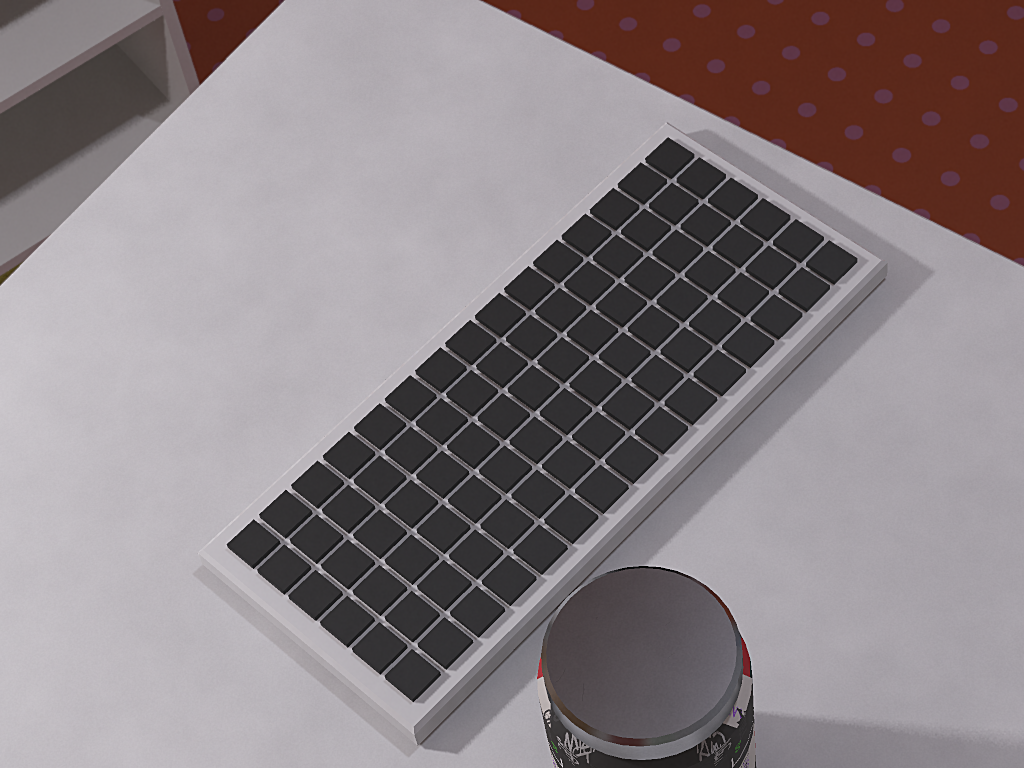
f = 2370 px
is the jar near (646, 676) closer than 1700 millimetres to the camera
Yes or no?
Yes
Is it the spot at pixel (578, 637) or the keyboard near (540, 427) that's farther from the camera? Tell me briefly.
My answer is the keyboard near (540, 427).
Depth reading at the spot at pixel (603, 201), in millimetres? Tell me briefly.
Maybe 1079 millimetres.
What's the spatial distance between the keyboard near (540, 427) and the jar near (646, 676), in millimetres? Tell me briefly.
Roughly 206 millimetres.
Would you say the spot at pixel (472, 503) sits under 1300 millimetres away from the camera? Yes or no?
Yes
